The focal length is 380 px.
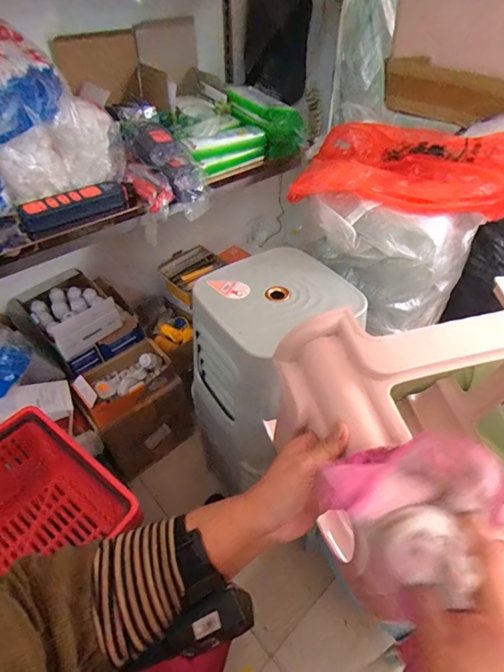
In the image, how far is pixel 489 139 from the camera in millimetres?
721

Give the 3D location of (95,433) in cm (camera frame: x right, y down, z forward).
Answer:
(-38.1, 23.7, 92.5)

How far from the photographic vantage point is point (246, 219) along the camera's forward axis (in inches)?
52.05

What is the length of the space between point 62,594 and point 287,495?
0.205 metres

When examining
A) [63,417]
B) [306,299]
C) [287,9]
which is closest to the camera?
[306,299]

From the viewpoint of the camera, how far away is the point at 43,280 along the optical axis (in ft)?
3.214

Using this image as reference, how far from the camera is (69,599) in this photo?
318mm

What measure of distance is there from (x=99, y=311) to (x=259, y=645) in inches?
32.65

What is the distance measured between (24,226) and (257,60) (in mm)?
800

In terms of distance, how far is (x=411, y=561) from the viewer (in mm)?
260

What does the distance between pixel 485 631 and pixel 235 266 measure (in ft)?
2.025

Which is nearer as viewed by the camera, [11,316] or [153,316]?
[11,316]

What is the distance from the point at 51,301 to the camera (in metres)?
0.971

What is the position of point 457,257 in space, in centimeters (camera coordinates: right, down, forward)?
(41.1, -15.8, 76.3)

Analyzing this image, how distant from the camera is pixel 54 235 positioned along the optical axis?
66.0cm

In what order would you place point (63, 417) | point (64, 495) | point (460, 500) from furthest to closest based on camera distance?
point (63, 417) > point (64, 495) > point (460, 500)

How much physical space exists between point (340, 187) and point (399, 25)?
0.474 meters

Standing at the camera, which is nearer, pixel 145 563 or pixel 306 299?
pixel 145 563

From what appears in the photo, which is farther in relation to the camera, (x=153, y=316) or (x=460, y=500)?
(x=153, y=316)

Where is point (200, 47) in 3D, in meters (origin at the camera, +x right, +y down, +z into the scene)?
(-0.125, -0.700, 0.922)

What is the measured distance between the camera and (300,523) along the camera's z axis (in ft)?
1.164

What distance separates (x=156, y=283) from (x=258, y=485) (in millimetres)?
870

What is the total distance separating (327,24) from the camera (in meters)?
1.054
